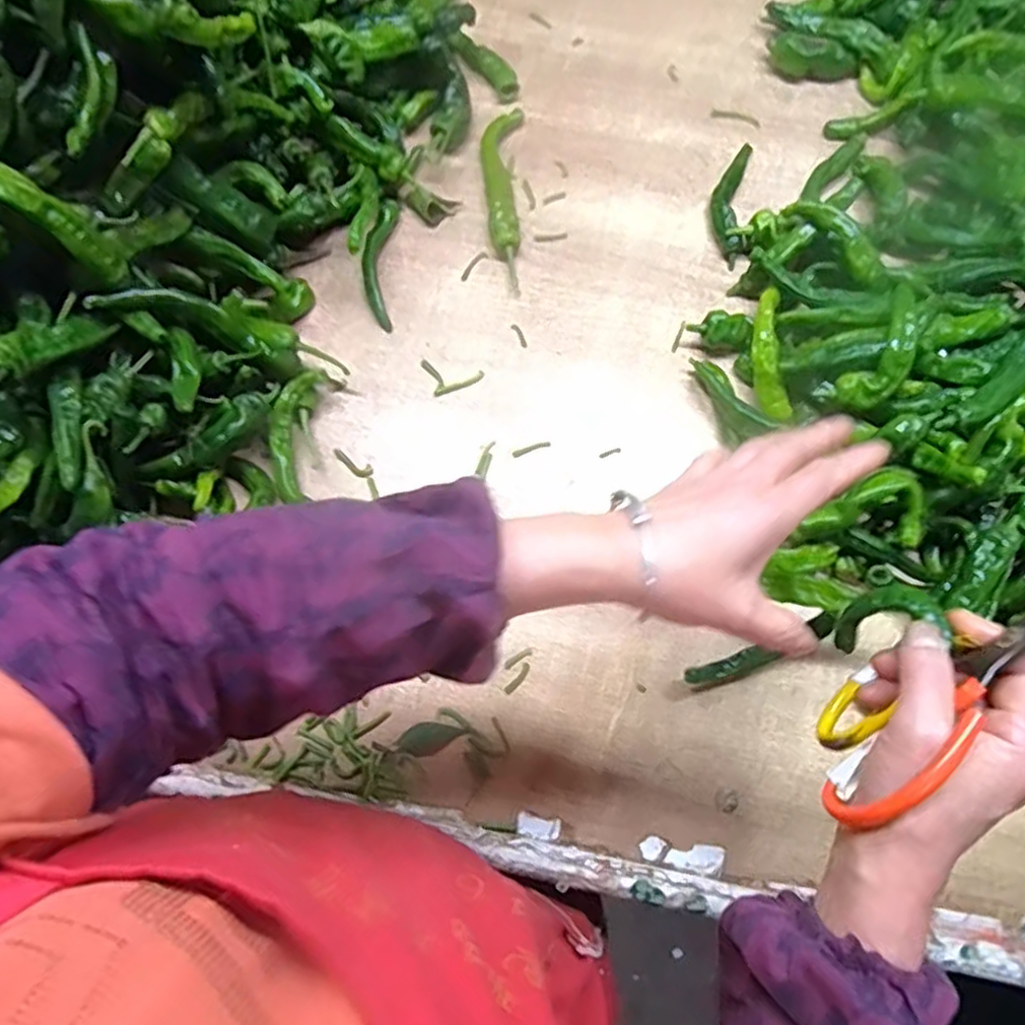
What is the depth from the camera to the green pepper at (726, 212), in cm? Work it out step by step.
Edges: (737, 152), (731, 267)
True size across the view ≈ 10.1 cm
Size in pixels = √((737 - 731)² + (267 - 152)²) = 115 px
Focal length ≈ 710 px
Depth = focal length × true size / size in pixels = 710 × 10.1 / 115 = 62.4 cm
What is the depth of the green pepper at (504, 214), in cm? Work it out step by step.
Edges: (516, 108), (512, 291)
True size across the view ≈ 16.1 cm
Size in pixels = √((516 - 512)² + (291 - 108)²) = 183 px
Depth = focal length × true size / size in pixels = 710 × 16.1 / 183 = 62.5 cm
